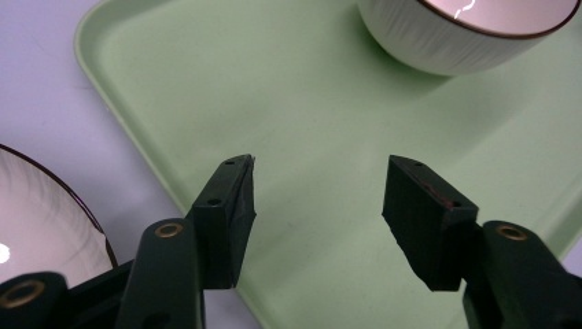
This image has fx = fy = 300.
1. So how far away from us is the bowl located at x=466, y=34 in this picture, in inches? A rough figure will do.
8 inches
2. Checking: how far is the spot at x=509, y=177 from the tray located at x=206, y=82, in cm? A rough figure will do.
28 centimetres
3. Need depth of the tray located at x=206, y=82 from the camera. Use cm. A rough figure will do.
23 centimetres
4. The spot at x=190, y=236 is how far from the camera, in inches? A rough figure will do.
3 inches
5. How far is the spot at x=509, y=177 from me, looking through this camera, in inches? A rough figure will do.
11 inches
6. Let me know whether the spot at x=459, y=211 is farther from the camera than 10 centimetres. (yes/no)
no
